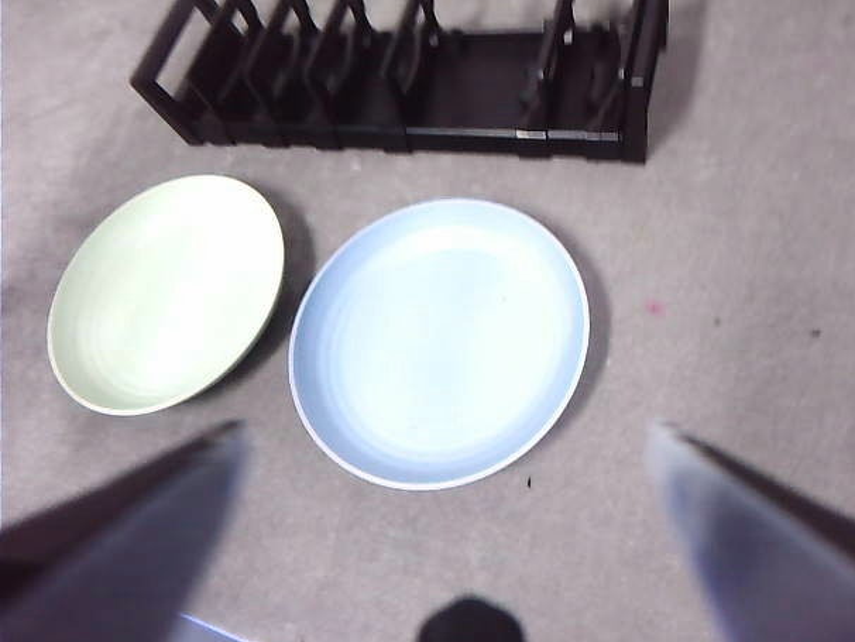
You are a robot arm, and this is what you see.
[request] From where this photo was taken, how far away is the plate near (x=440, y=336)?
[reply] 17.1 inches.
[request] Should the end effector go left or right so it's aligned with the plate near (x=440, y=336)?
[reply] Left.
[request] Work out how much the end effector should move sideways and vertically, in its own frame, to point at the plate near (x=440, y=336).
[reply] Left by 0.6 inches, down by 3.9 inches.
